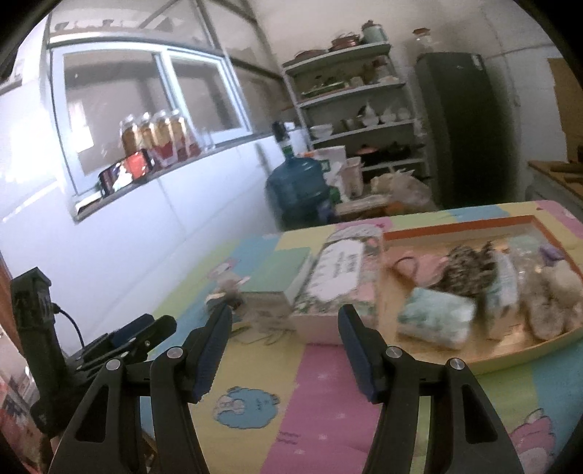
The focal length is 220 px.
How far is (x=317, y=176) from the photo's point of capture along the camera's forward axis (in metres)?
0.99

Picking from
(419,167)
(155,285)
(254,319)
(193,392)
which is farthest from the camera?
(419,167)

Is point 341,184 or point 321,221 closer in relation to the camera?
point 321,221

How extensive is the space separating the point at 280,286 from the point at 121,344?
0.630 feet

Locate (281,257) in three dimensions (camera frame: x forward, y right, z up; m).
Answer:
(0.298, -0.007, -0.010)

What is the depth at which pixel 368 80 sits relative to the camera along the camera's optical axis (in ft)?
4.96

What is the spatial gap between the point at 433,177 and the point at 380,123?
71.8 centimetres

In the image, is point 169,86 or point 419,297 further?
point 169,86

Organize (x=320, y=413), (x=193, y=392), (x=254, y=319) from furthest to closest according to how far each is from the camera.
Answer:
(x=254, y=319), (x=320, y=413), (x=193, y=392)

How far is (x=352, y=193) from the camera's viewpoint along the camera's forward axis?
139.2cm

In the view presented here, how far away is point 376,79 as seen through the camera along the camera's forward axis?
1476 millimetres

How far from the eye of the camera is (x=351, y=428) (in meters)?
0.14

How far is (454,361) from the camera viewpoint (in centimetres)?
6.1

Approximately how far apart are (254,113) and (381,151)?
110.6 centimetres

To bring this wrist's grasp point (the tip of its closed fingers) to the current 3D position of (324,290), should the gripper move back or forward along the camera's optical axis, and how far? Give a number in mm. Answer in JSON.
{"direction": "forward", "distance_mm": 94}

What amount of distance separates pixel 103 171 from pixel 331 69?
2.11 metres

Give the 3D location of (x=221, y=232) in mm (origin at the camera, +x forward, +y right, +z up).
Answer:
(717, -213, 55)

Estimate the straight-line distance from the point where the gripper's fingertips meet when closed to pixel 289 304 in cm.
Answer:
11.2

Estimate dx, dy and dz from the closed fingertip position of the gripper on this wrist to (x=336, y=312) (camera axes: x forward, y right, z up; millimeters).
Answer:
(67, 44, -21)

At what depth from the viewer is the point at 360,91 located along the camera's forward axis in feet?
4.73

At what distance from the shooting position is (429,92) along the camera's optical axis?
3.965 ft

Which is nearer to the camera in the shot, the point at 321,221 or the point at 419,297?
the point at 419,297

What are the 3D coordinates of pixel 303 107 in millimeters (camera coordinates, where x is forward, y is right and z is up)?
(1645, 145, 1220)

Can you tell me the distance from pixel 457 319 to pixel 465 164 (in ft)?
5.92

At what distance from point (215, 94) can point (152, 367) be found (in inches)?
48.74

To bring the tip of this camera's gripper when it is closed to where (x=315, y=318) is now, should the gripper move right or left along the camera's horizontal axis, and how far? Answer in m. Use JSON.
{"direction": "right", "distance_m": 0.026}

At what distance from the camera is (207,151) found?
27.05 inches
